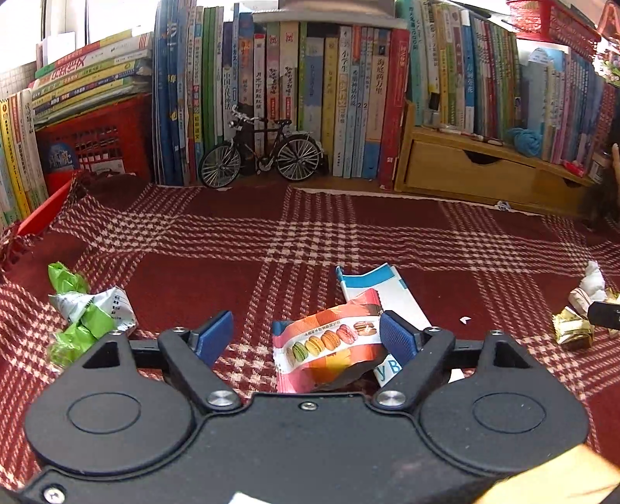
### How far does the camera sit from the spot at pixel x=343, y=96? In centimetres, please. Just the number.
36.9

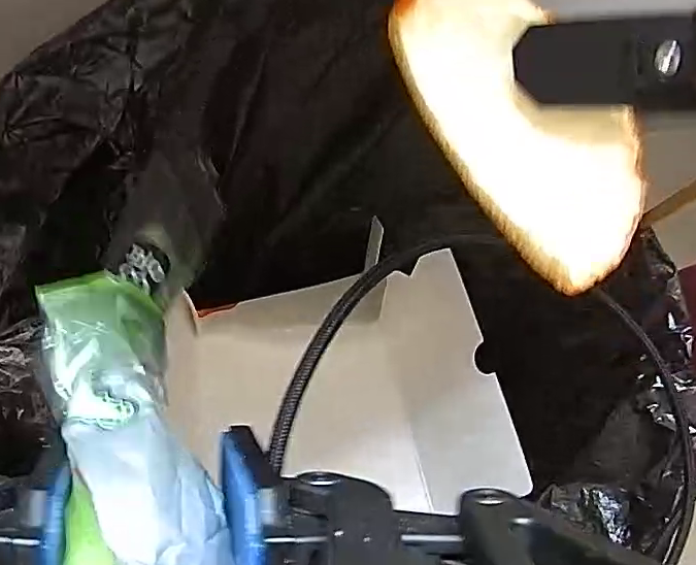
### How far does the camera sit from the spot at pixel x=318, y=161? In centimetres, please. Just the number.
32.8

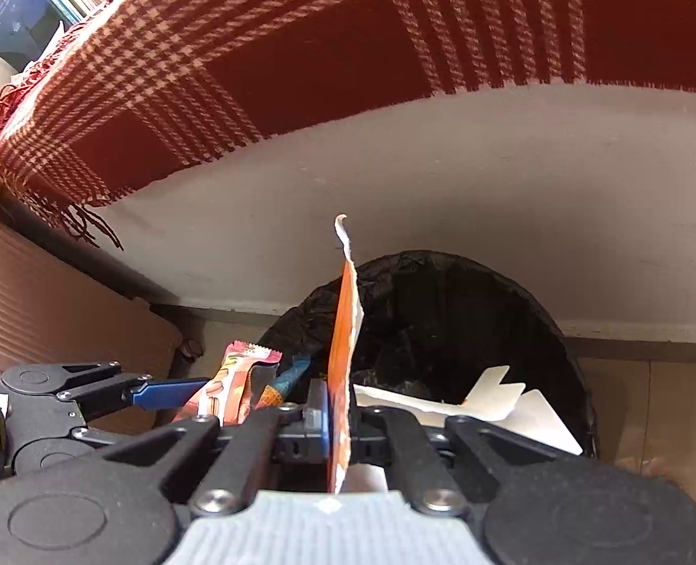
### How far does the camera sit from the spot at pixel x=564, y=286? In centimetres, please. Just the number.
40.5

